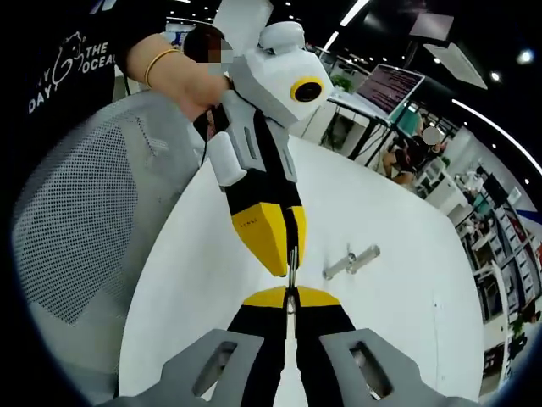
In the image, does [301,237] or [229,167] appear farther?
[301,237]

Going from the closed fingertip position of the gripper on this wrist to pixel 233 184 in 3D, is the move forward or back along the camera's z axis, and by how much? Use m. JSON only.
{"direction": "back", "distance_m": 0.021}

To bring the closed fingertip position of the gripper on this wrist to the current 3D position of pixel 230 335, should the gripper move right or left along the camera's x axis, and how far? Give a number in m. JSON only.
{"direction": "left", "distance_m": 0.023}

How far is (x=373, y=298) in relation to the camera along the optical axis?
0.24 meters

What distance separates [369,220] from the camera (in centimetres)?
37.6

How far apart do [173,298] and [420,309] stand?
448mm

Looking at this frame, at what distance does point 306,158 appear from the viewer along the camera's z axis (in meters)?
0.45

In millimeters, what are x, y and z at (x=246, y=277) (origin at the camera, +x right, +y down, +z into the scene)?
(-44, 89, 211)

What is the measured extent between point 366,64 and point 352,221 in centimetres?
543.4

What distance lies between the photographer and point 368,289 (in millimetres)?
253

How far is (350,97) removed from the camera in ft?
1.99

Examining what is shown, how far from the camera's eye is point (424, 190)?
8.994 ft

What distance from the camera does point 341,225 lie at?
1.089 ft

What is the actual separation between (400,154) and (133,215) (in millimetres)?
2472

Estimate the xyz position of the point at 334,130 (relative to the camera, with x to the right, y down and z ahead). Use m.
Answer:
(0.693, -1.010, 2.133)

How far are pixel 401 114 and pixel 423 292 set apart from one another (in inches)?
66.12

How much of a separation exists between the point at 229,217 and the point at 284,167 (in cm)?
15.1

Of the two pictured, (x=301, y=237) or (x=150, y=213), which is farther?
(x=150, y=213)

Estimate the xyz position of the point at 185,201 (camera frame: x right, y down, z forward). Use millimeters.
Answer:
(-149, -9, 249)

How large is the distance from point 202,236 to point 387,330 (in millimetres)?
328

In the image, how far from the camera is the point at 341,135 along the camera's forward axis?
2206 millimetres

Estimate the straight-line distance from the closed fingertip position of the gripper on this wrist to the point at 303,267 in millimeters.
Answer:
127

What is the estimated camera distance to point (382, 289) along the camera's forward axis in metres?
0.26

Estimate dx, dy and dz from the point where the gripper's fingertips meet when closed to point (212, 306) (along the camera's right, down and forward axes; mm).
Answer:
(-84, 52, 46)

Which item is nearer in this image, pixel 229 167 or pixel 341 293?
pixel 229 167

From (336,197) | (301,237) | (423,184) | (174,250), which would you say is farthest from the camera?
(423,184)

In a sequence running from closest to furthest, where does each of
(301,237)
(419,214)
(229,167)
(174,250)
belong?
(229,167)
(301,237)
(174,250)
(419,214)
